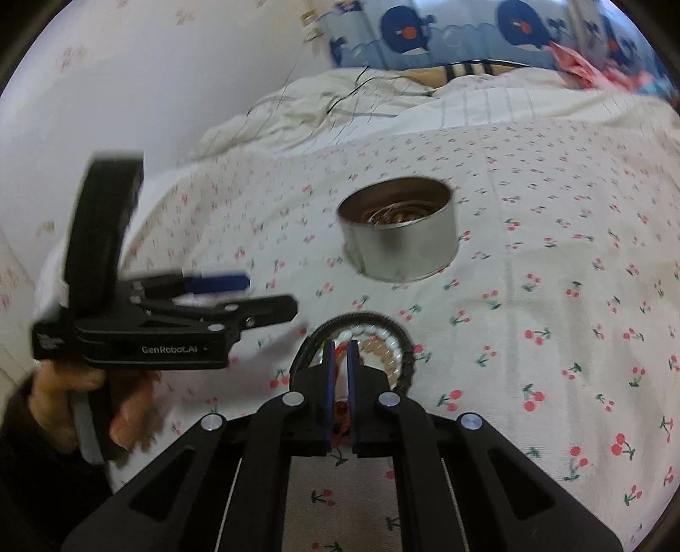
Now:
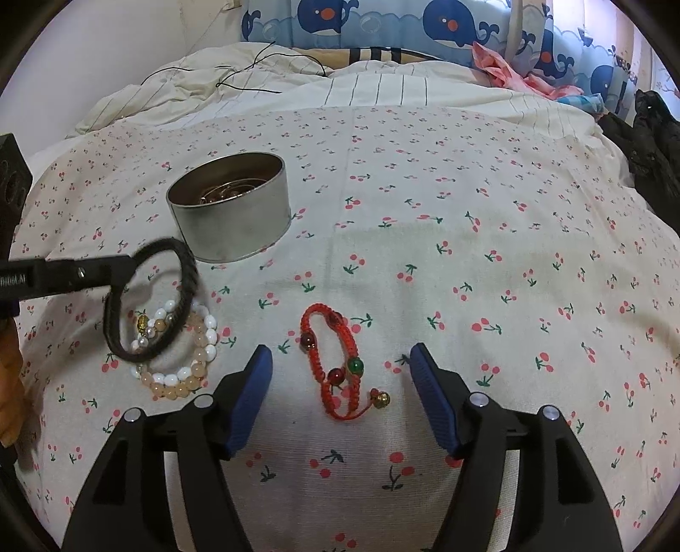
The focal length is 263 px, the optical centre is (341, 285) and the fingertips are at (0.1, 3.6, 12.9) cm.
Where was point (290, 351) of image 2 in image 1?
[488, 364]
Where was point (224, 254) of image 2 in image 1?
[403, 274]
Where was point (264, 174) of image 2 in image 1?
[424, 197]
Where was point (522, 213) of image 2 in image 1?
[645, 225]
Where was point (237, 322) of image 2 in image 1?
[431, 339]
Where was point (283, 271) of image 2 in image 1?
[470, 290]
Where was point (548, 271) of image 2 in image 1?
[671, 280]
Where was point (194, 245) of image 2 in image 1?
[375, 266]
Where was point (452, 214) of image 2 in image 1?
[598, 232]
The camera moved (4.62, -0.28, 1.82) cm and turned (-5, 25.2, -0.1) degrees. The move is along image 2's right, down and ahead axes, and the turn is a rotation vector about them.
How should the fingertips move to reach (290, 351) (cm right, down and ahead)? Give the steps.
Same point in image 1: (488, 364)
Lens distortion: too large to triangulate
Depth by eye ≈ 13.2 cm
Right of the camera ≈ -2.7 cm
Down from the camera ≈ 3.5 cm
Offset = (right, down, depth) − fingertips = (-2.7, 3.5, 13.2) − (0.1, 3.6, 12.9) = (-2.8, -0.1, 0.3) cm
Between the fingers? maybe
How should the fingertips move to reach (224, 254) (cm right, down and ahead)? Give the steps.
Same point in image 1: (403, 274)
Lens distortion: too large to triangulate
Depth by eye ≈ 17.5 cm
Right of the camera ≈ -8.4 cm
Down from the camera ≈ -2.2 cm
Offset = (right, down, depth) − fingertips = (-8.4, -2.2, 17.5) − (0.1, 3.6, 12.9) = (-8.5, -5.8, 4.6) cm
Between the fingers? no
